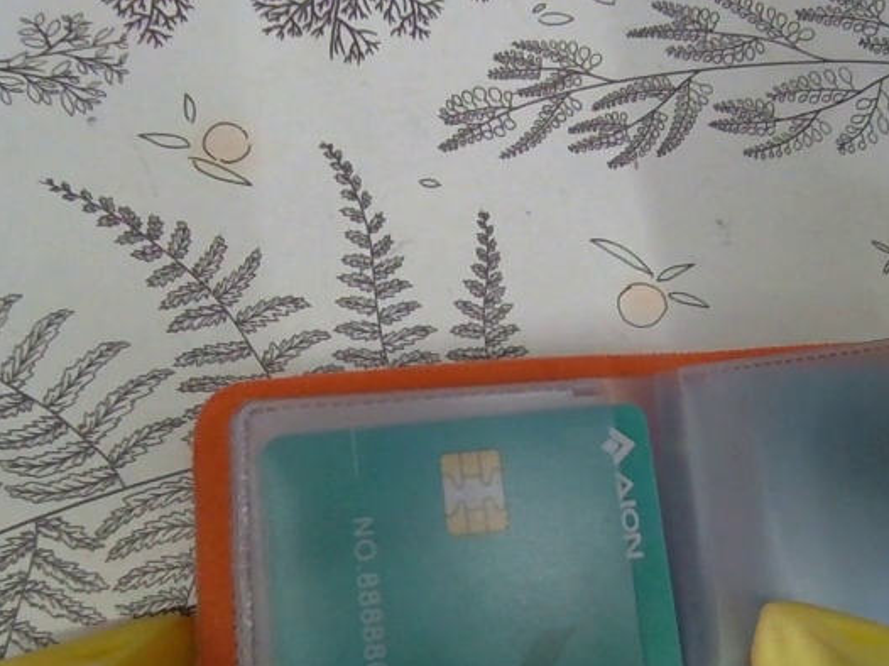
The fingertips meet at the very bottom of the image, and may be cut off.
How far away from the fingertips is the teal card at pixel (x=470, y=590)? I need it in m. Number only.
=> 0.011
